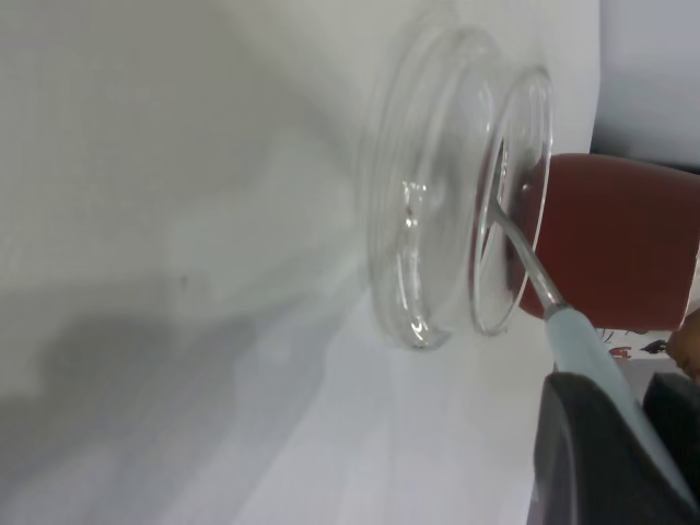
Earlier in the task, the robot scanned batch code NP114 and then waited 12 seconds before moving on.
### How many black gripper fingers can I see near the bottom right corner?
There are two black gripper fingers.

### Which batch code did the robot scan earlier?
NP114

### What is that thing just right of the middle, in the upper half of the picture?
A clear, round-rimmed dish

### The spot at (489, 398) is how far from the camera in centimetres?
41

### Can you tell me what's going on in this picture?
A dark gripper holds a pale-handled utensil with its tip at a clear, round-rimmed dish on a whitish surface, with a reddish-brown container nearby.

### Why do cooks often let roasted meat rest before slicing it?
Resting helps the meat hold on to more of its juices when it is cut.

